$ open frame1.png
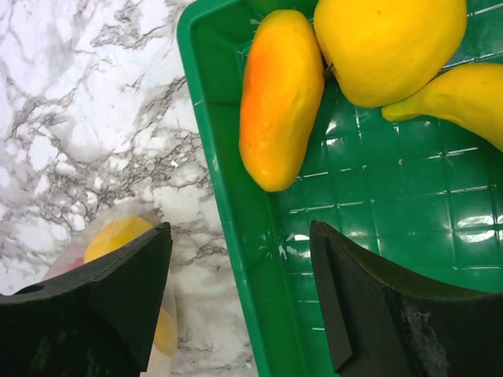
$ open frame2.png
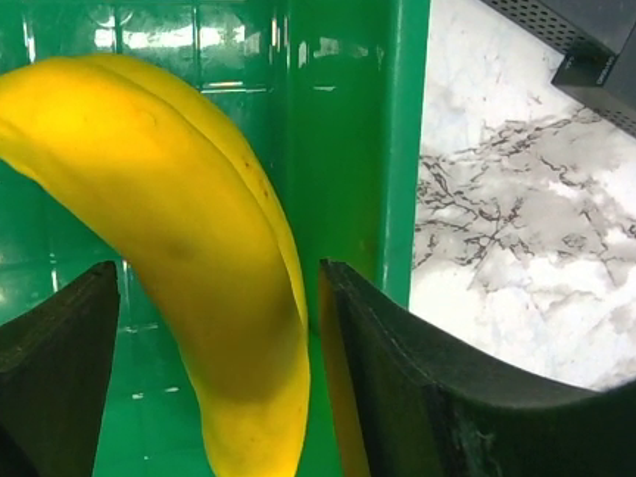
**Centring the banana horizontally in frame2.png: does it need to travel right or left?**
right

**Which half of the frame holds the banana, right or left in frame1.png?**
right

